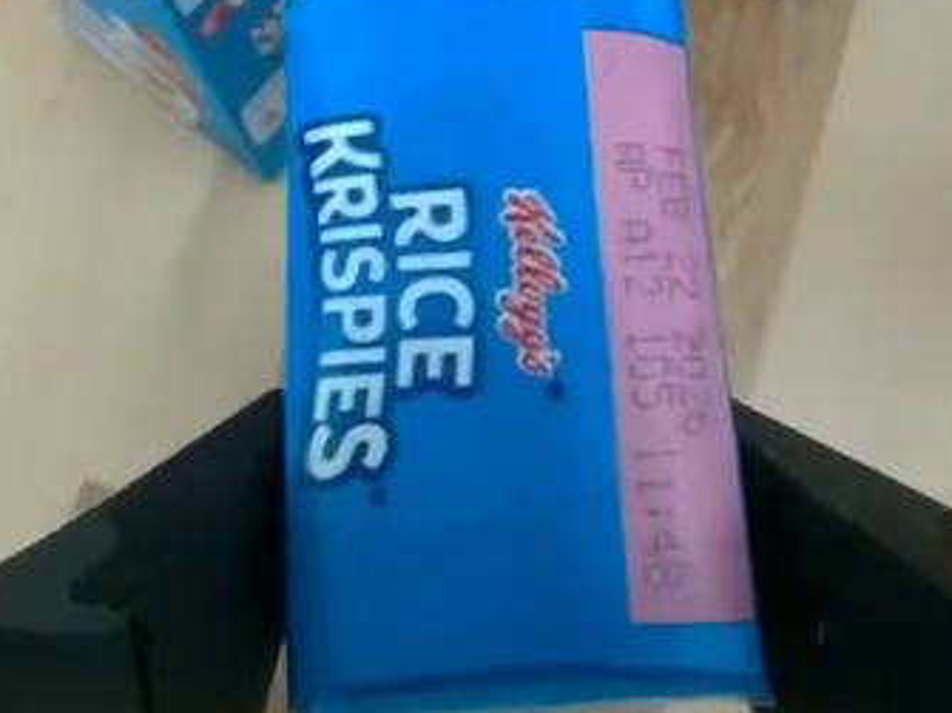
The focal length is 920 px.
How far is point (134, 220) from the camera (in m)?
0.218
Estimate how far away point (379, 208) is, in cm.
8.5
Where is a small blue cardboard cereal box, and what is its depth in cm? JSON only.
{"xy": [521, 572], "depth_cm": 7.5}
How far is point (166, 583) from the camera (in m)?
0.063
